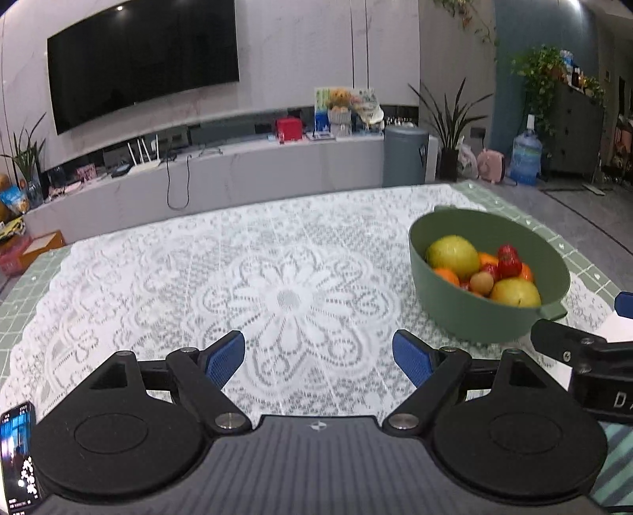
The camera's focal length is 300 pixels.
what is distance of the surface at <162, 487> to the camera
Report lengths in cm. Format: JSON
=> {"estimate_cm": 4}
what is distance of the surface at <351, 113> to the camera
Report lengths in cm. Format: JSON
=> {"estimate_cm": 166}
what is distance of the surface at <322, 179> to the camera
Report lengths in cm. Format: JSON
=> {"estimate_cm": 166}
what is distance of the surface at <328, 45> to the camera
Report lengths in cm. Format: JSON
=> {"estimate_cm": 143}
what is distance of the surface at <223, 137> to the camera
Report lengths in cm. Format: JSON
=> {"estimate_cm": 166}
